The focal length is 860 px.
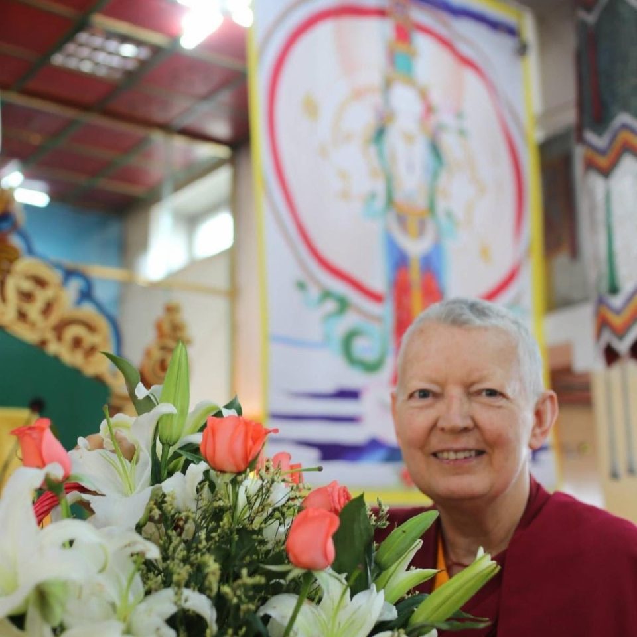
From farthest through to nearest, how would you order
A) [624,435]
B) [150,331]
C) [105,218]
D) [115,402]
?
[105,218], [150,331], [624,435], [115,402]

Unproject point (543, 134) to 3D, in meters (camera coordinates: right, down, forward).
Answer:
(1.87, -1.54, 7.20)

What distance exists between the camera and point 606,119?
12.4 feet

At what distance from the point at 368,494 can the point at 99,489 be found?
8.74 ft

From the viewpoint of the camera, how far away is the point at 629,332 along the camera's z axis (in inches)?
140

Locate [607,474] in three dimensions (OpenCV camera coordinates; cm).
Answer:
(131, 71, 391)

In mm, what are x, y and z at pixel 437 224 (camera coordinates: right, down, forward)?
(546, -431, 3957)

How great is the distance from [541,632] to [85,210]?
7611 millimetres

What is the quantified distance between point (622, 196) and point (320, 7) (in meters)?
1.53

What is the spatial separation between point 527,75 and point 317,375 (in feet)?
7.04

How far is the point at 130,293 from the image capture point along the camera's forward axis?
607 centimetres

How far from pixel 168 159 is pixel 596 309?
533cm

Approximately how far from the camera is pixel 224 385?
712 cm

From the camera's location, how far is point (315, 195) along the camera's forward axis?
354 cm

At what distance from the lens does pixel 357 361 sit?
3518 mm

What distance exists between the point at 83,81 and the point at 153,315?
8.40ft

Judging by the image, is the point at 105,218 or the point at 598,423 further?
the point at 105,218

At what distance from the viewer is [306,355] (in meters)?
3.35

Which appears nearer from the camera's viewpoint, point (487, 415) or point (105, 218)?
point (487, 415)

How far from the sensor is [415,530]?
798 millimetres

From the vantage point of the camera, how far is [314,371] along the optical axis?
3.37m

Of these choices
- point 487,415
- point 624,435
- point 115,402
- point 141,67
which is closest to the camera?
point 487,415

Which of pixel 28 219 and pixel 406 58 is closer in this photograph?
pixel 406 58
